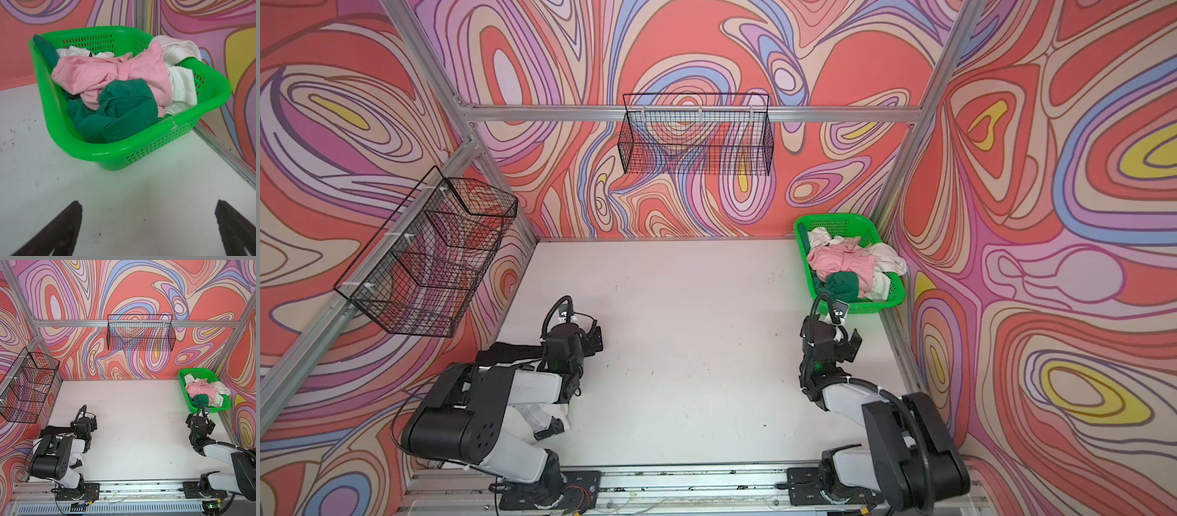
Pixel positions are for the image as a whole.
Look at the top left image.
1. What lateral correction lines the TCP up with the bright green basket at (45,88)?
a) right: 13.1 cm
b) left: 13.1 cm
b) left: 13.1 cm
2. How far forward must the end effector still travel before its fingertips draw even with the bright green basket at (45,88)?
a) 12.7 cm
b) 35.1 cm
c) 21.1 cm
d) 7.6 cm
a) 12.7 cm
